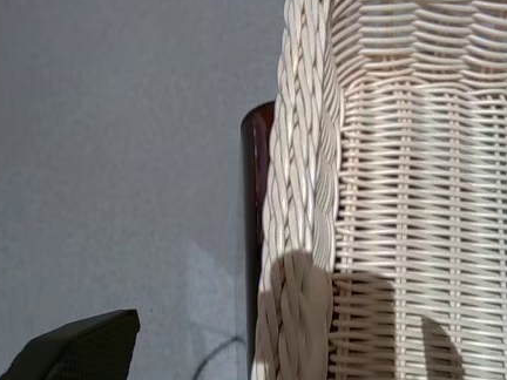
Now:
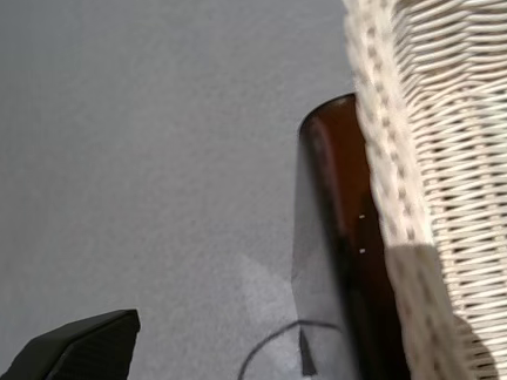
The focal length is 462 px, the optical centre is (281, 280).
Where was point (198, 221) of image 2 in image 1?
[154, 199]
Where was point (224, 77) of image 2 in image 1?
[206, 62]
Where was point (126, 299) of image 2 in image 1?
[64, 266]
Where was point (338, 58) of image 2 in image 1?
hidden
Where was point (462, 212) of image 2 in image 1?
[379, 206]
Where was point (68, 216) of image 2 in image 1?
[20, 171]
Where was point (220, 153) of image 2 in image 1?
[188, 135]
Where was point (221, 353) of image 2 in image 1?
[152, 336]
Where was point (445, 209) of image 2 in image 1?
[362, 199]
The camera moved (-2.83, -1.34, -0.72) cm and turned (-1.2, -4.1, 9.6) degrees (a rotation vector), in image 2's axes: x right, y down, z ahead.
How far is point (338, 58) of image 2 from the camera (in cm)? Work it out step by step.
In image 1: hidden, so can't triangulate
Estimated depth ≈ 59.3 cm
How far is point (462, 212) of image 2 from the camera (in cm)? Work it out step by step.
In image 1: (379, 206)
Lens distortion: small
Corrected for the turn = (379, 206) rotated by (1.2, 4.1, -9.6) degrees = (400, 176)
Disparity in x = 400 - 462 = -62 px
Pixels from centre = 400 - 281 = 119 px
Depth = (focal length · move right - pixels from centre · move ahead) / disparity = (462 · (-2.83) - 119 · (-0.72)) / (-62) = (-1307.46 - (-85.68)) / (-62) = -1221.78 / (-62) = 19.7 cm
